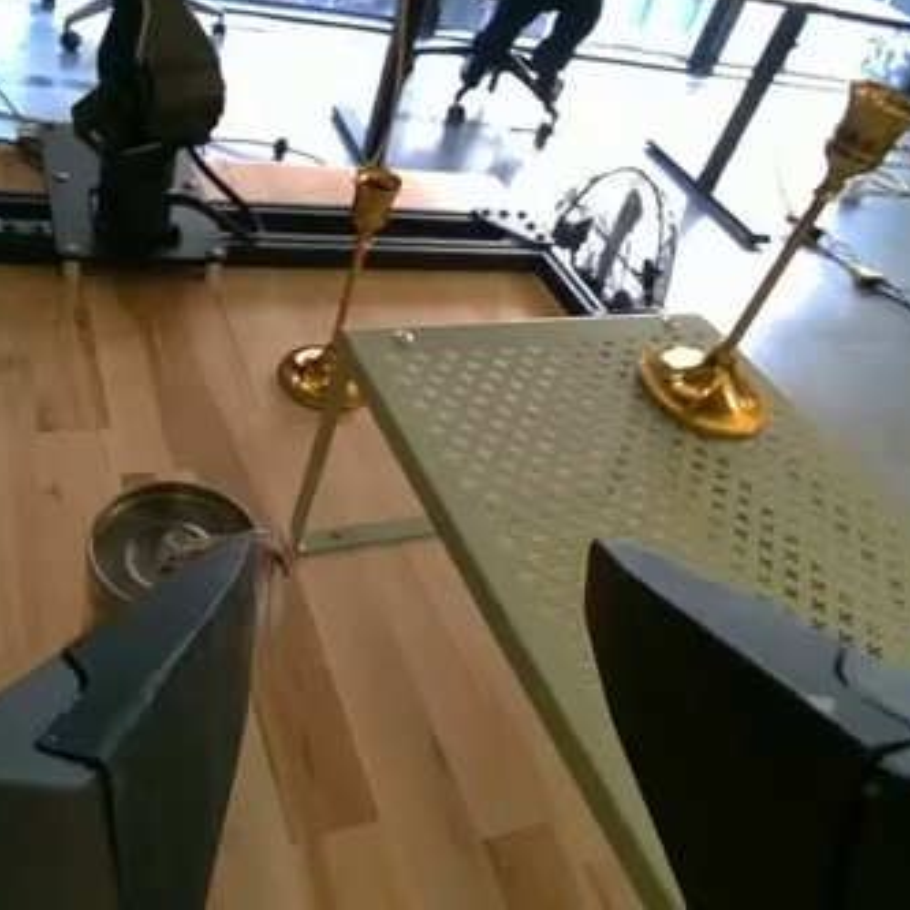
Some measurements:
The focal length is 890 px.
Query: What distance along the pointing axis separates the jaws from the brass holder at (698, 386)? Roughly is fine.
Result: 31 cm
Query: How far across, left or right, is the brass holder at (698, 386) from the jaws? Roughly is fine.
Result: 16 cm right
